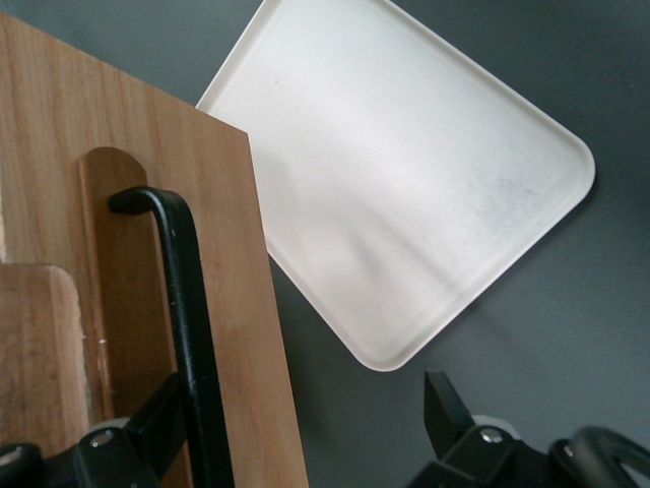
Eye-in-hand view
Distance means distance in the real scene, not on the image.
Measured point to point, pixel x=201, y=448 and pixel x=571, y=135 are 33.2 cm apart.
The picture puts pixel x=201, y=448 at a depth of 12.1 cm.
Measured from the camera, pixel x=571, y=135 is 30.7 cm away.
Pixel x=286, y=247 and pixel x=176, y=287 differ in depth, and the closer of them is pixel x=176, y=287.
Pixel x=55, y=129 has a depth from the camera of 15.2 cm.
